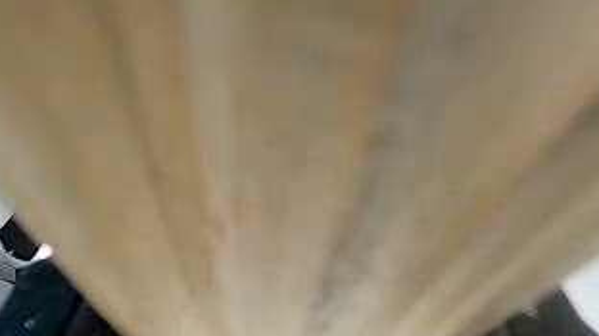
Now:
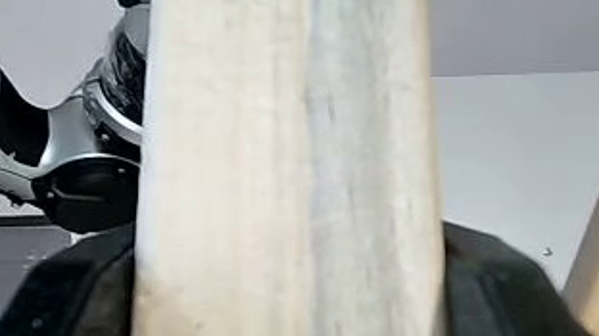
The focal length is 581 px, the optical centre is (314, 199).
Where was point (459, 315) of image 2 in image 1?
on the gripper
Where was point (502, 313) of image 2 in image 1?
on the gripper
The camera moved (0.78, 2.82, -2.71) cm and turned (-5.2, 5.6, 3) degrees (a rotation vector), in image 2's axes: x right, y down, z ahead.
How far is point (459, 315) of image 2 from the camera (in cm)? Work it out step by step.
In image 1: it moves with the camera, so can't triangulate
Depth: about 7.1 cm
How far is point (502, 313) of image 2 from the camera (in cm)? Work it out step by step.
In image 1: it moves with the camera, so can't triangulate
Depth: about 6.3 cm
